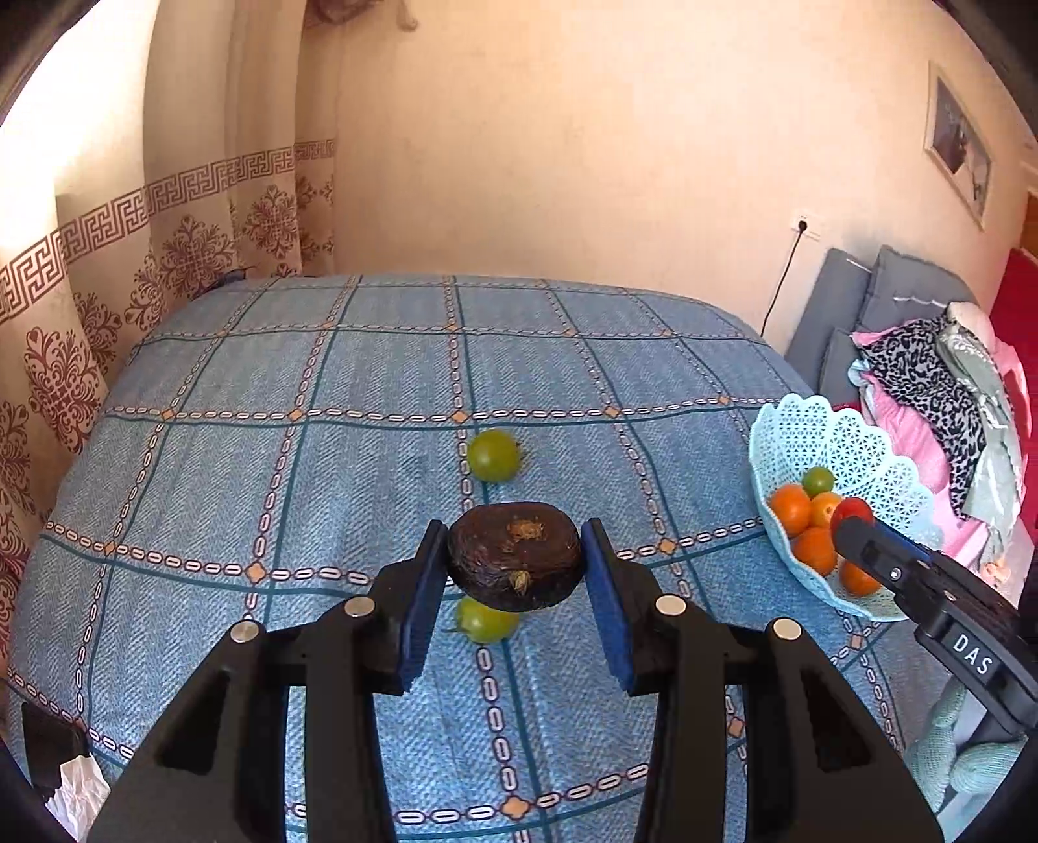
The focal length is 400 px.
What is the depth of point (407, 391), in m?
0.31
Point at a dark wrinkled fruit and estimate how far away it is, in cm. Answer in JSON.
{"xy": [517, 557], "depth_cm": 10.3}
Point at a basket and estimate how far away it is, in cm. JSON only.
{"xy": [798, 434], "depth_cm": 29.7}
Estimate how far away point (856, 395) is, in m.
1.10
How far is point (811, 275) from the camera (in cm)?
115.6
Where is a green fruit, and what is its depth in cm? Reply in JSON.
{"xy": [492, 452], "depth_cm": 24.8}
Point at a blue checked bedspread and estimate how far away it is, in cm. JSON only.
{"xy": [276, 449], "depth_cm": 24.7}
